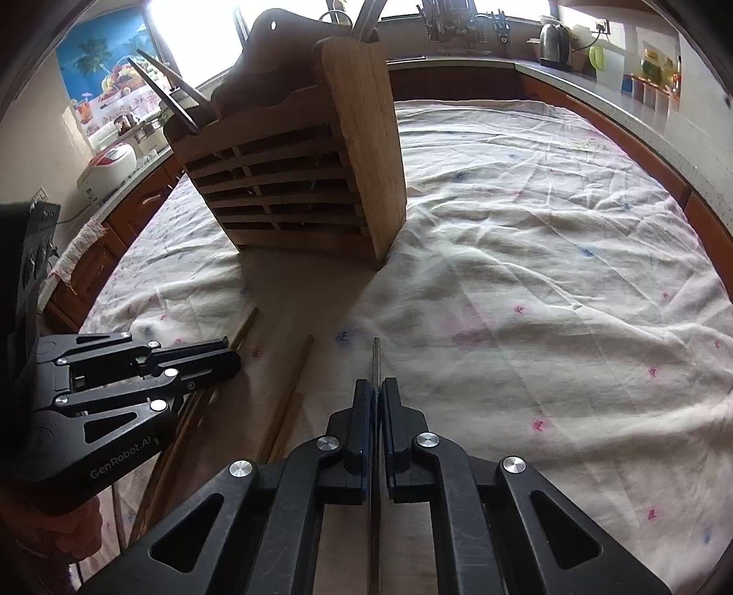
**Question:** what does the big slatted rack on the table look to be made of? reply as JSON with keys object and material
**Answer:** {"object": "slatted rack", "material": "wood"}

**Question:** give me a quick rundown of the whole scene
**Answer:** A kitchen with a cloth-covered table in the middle, holding a slatted rack and some thin sticks. Two black grippers reach in from the near side and the left. Counters with an electric kettle, jars and other kitchen items run along the back and sides, with bright windows behind.

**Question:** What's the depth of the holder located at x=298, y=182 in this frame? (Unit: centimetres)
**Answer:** 14.7 cm

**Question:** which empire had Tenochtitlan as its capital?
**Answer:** Tenochtitlan was the capital of the Aztec Empire.

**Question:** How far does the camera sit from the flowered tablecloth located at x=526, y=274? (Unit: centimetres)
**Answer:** 15.2 cm

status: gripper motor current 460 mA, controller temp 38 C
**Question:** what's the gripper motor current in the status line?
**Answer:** 460 mA

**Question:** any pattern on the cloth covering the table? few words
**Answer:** small scattered pink and blue marks

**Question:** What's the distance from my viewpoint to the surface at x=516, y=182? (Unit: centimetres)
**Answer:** 20.9 cm

